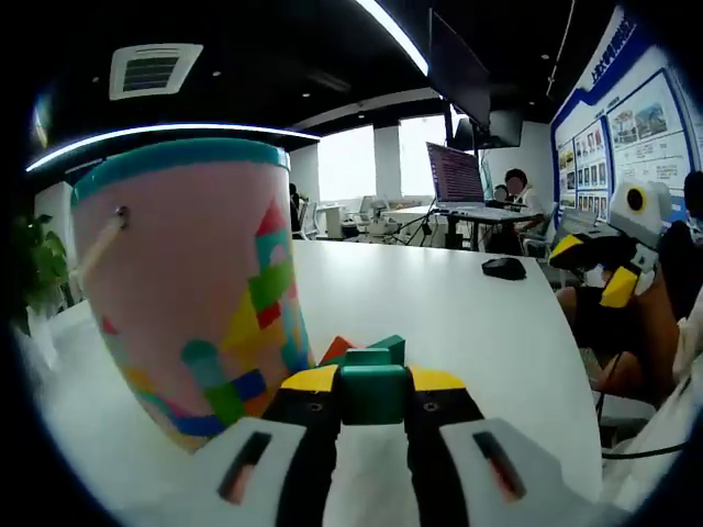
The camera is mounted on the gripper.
Q1. Tell me how far into the scene the spot at (207, 265) sits, measured from the camera. (Unit: centimetres) Reply in plain English.
A1. The camera is 8.7 centimetres from the spot at (207, 265).

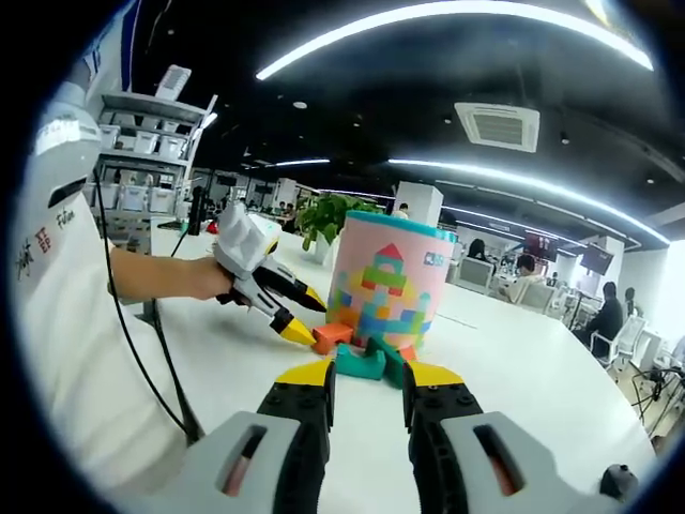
Q2. Tell me how far into the scene the spot at (505, 232) sits, measured from the camera. (Unit: centimetres) Reply in plain English.
A2. The camera is 483.8 centimetres from the spot at (505, 232).

